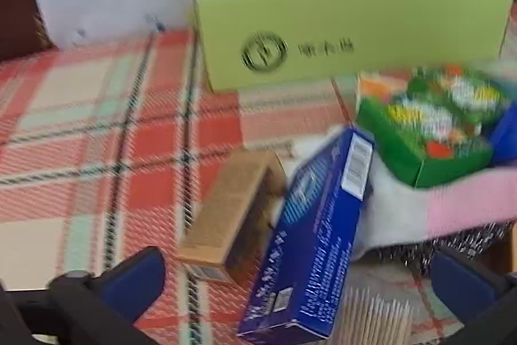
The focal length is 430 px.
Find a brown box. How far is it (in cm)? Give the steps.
Pixel: (234, 217)
Edges: (204, 198), (263, 229)
Apparent size = √((263 - 204)² + (229 - 198)²) = 67 px
True size ≈ 3.7 cm
Distance = focal length · true size / apparent size = 430 · 3.7 / 67 = 23.7 cm
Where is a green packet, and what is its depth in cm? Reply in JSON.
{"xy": [435, 126], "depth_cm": 23.9}
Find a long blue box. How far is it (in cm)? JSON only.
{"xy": [308, 246], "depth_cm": 17.8}
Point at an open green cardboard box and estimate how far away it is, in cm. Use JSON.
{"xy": [354, 16], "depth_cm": 32.5}
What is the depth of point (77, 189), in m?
0.27
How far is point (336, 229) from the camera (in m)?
0.18
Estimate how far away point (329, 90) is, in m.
0.35
